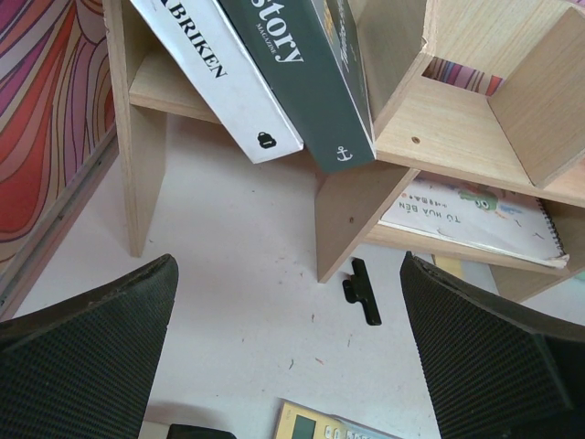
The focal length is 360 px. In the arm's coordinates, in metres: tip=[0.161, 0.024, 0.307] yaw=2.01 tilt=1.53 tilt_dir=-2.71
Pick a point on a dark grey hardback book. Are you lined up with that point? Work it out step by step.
Dark grey hardback book: pixel (302, 43)
Spot straight below the gripper: (208, 402)
Offset right in the image ≈ -0.005 m, ignoring height (the point only appears right of the landing spot because of the viewpoint)
Offset up in the image ≈ 0.104 m
Image right, in the arm's axes = (cos(yaw), sin(yaw)) = (cos(2.01), sin(2.01)) = (-0.425, 0.905)
Image up, in the arm's axes = (-sin(yaw), cos(yaw)) = (-0.905, -0.425)
Move = offset right · image right + offset up · image up = -0.005 · (-0.425, 0.905) + 0.104 · (-0.905, -0.425) = (-0.092, -0.049) m
New position = tip + move = (0.161, 0.024) + (-0.092, -0.049) = (0.069, -0.025) m
Distance to move = √((-0.092)² + (-0.049)²) = 0.104 m
Lined up (within 0.02 m)? 0.104 ≥ 0.02, so no
